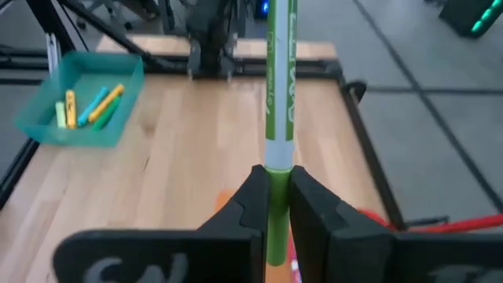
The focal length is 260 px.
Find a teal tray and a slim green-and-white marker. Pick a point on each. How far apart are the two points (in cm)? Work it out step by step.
Teal tray: at (89, 71), depth ≈ 69.0 cm
Slim green-and-white marker: at (281, 16), depth ≈ 9.0 cm
Difference across the image ≈ 47.4 cm
Depth difference = 69.0 − 9.0 = 60.0 cm
Total distance = √(difference across the image² + depth difference²) = √(47.4² + 60.0²) = 76.5 cm
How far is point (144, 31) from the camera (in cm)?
227.2
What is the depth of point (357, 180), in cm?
53.8
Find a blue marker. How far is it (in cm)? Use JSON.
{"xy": [82, 118], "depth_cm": 57.8}
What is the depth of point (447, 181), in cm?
159.0
